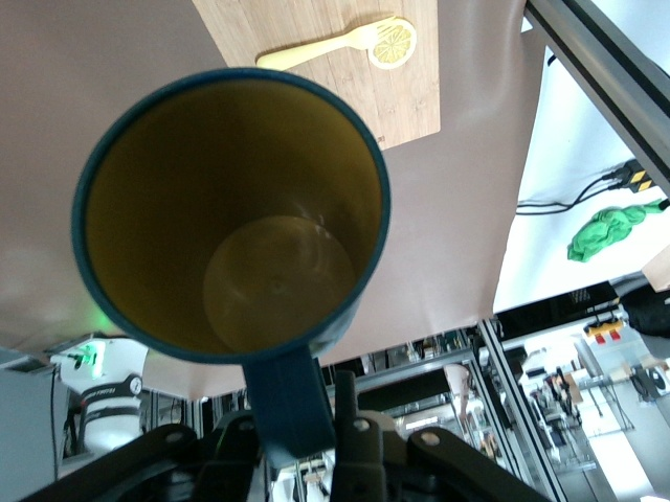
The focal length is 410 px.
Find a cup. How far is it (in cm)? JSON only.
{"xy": [231, 211], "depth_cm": 16.9}
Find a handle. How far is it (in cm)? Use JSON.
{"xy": [285, 384], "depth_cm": 10.5}
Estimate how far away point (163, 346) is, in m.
0.09
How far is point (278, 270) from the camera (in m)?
0.18
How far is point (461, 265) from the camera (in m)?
1.06
